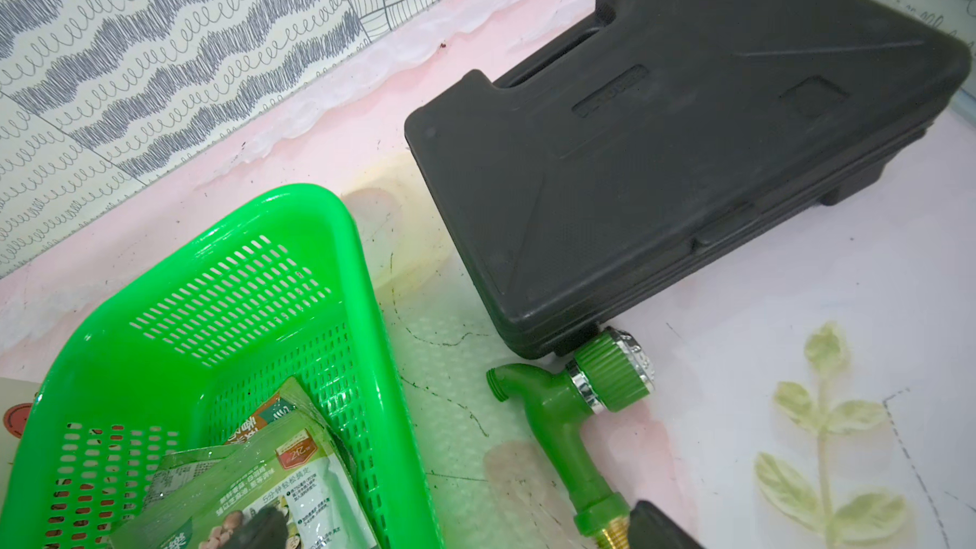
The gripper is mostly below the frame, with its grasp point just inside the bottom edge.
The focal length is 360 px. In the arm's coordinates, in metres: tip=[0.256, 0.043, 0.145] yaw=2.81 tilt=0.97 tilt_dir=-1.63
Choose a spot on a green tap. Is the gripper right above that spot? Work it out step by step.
Green tap: at (572, 414)
Going straight down, the gripper lands at: (536, 515)
Error right in the picture: about 0.026 m
Error up in the picture: about 0.046 m
Picture right, in the arm's axes = (cos(yaw), sin(yaw)) = (cos(2.81), sin(2.81)) = (-0.946, 0.326)
Picture up, in the arm's axes = (-sin(yaw), cos(yaw)) = (-0.326, -0.946)
Move = error right * picture right + error up * picture up = 0.026 * (-0.946, 0.326) + 0.046 * (-0.326, -0.946) = (-0.040, -0.035) m
Target = tip + move = (0.256, 0.043) + (-0.040, -0.035) = (0.216, 0.008) m
Distance to move = sqrt((-0.040)^2 + (-0.035)^2) = 0.053 m
Lined up (within 0.02 m)? 0.053 >= 0.02, so no
